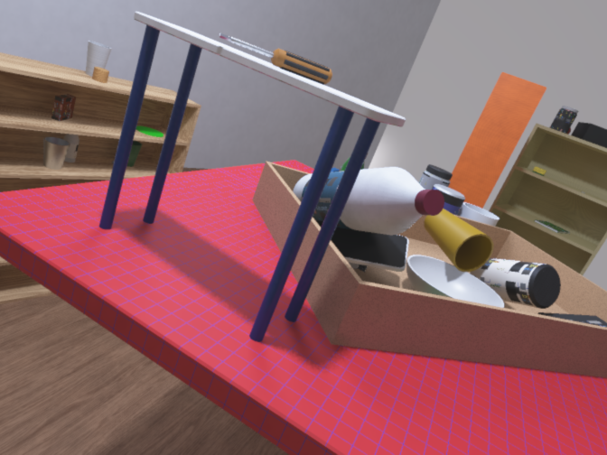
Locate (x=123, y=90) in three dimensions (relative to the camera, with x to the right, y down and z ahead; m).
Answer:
(-0.570, -0.432, 1.443)

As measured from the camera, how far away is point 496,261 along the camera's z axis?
29.46 inches

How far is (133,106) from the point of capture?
0.478 metres

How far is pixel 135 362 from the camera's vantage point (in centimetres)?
145.9

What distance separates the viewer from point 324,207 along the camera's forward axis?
0.683 meters

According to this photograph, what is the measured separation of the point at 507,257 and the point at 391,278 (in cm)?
45.3

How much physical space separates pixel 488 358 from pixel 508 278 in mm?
180

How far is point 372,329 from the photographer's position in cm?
48.8

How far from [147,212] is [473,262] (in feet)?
1.664

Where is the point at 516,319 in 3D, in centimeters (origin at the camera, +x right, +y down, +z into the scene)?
(25.2, 10.9, 55.2)

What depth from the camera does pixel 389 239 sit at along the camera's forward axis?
689 millimetres

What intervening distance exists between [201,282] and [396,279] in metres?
0.334

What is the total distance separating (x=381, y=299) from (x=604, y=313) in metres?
0.575

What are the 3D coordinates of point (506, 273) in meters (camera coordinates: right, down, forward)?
(0.309, 0.071, 0.710)

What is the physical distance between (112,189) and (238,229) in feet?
0.678

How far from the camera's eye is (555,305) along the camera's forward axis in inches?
35.27

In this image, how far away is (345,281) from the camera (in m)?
0.480

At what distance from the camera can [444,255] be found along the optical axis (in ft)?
3.062
